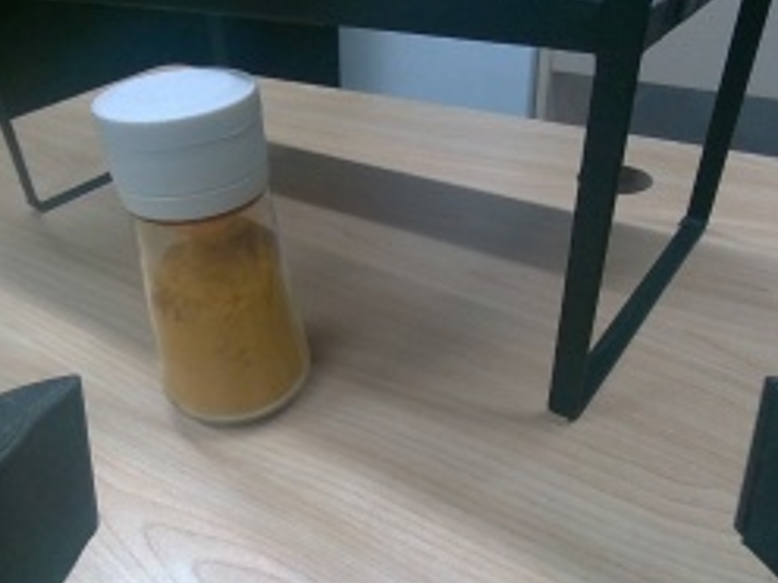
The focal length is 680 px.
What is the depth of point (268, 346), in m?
0.332
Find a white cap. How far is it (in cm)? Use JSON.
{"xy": [180, 111], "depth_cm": 25.6}
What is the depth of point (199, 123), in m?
0.254
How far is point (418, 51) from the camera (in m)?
2.031
